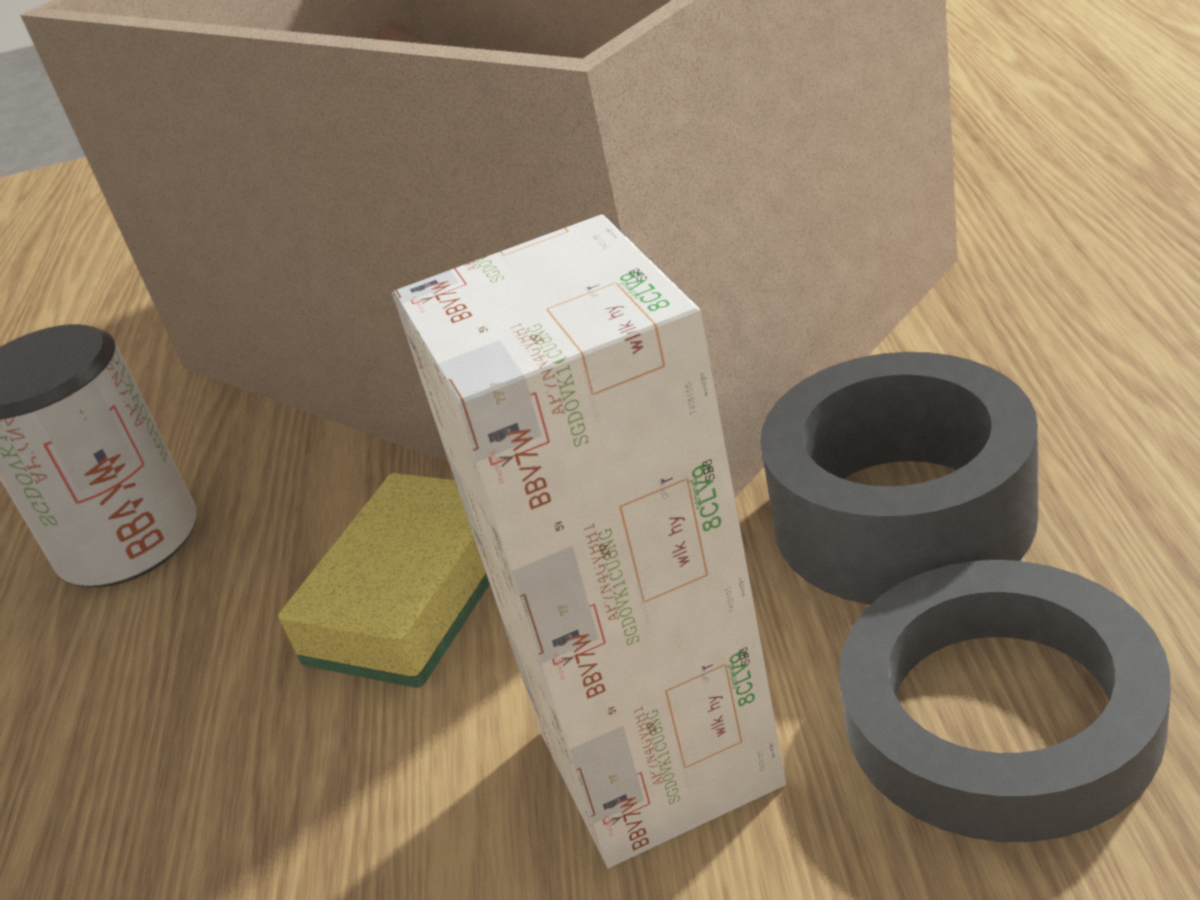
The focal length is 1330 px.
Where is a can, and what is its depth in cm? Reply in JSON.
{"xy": [88, 458], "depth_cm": 60.5}
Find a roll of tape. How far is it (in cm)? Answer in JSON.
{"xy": [1018, 781], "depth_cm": 42.7}
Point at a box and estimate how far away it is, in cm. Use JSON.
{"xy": [604, 524], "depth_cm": 38.1}
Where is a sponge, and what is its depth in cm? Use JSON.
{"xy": [391, 586], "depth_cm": 55.6}
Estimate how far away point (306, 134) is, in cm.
58.3
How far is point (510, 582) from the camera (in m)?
0.395
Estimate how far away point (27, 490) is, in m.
0.610
